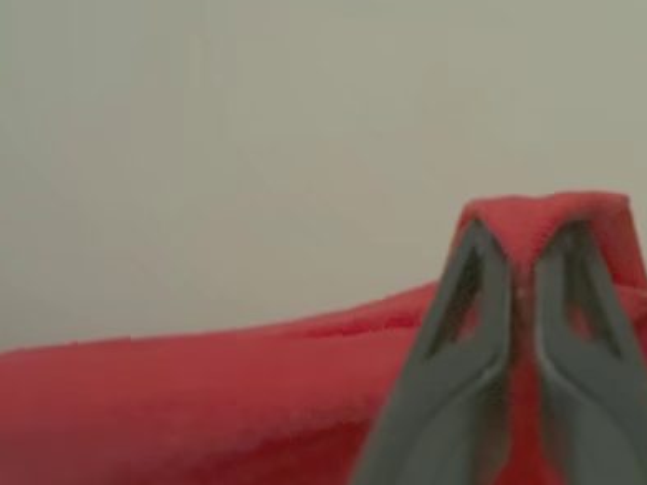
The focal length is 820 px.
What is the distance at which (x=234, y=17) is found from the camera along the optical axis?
0.874 feet

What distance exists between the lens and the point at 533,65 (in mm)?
235

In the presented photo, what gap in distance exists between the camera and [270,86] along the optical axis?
0.899 ft

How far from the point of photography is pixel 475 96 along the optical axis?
0.245 m

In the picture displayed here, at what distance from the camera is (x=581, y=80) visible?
231 mm

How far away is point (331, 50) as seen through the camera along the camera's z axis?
257 mm

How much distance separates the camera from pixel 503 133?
0.804 ft

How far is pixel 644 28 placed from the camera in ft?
0.723
